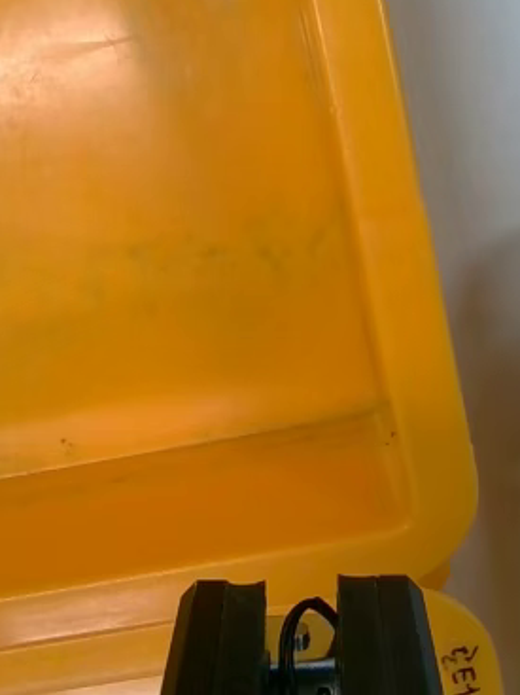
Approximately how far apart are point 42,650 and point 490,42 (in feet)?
0.698

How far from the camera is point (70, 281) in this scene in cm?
24.7

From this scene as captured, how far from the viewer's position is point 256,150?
22.8 centimetres

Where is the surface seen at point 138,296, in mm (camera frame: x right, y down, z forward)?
(-39, -17, 246)

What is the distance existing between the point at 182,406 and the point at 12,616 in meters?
0.080

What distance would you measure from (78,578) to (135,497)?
0.128 ft

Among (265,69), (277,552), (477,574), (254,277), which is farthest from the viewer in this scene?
(477,574)

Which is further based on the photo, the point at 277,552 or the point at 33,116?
the point at 33,116

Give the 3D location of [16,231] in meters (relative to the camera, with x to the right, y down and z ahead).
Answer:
(-0.079, -0.038, 0.244)

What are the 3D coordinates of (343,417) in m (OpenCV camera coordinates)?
(0.028, 0.023, 0.251)

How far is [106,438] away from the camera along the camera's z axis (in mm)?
263

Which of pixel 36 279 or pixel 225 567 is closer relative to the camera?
pixel 225 567

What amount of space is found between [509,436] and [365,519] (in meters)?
0.078

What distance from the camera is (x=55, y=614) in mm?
207

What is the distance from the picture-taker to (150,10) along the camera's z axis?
0.218 m

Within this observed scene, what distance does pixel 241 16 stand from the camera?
0.216 meters

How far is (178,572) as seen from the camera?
0.199 metres

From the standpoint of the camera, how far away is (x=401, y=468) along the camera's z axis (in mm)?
186

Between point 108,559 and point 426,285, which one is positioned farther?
point 108,559

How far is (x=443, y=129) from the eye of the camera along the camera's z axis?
0.221 m

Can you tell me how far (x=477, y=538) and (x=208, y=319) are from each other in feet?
0.393

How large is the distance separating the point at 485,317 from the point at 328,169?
7.0 cm

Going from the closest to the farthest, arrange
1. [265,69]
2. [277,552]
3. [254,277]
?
[277,552] < [265,69] < [254,277]
